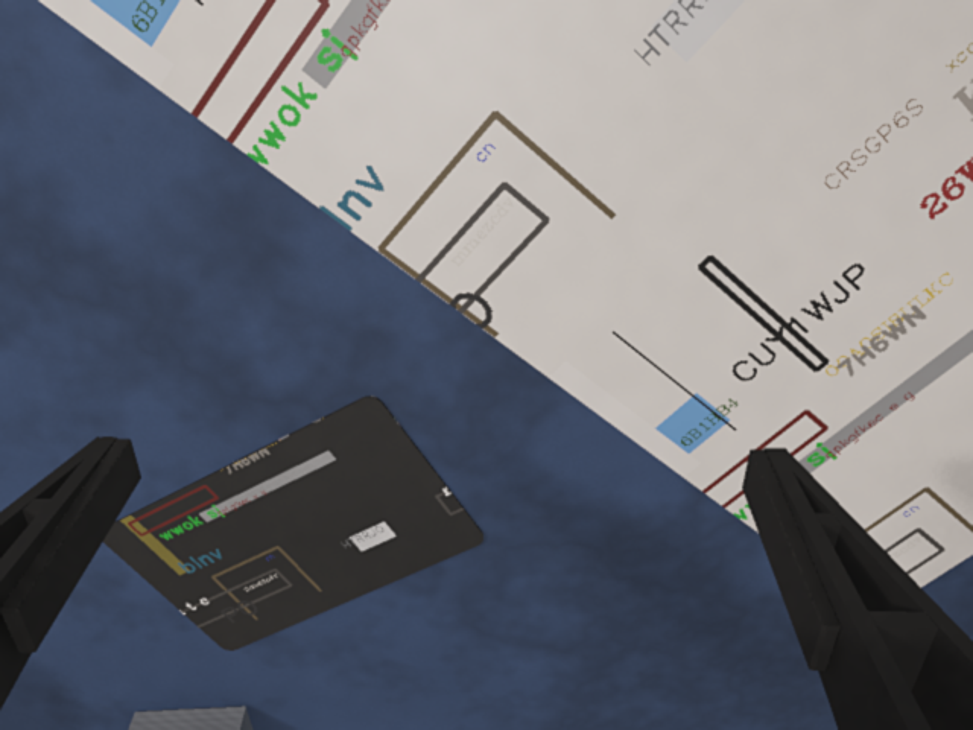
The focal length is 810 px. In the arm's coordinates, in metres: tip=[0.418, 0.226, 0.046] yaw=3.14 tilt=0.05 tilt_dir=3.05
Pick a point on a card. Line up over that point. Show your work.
Card: at (297, 526)
Going straight down, the gripper lands at: (445, 290)
Gap right in the image: about -0.040 m
Gap up in the image: about -0.067 m
Image right, in the arm's axes = (cos(yaw), sin(yaw)) = (cos(3.14), sin(3.14)) = (-1.000, 0.002)
Image up, in the arm's axes = (-sin(yaw), cos(yaw)) = (-0.002, -1.000)
Move = gap right * image right + gap up * image up = -0.040 * (-1.000, 0.002) + (-0.067) * (-0.002, -1.000) = (0.040, 0.067) m
Target = tip + move = (0.418, 0.226) + (0.040, 0.067) = (0.458, 0.293) m
Distance to move = sqrt(0.040^2 + 0.067^2) = 0.078 m
Already lined up (within 0.02 m)? 0.078 >= 0.02, so no
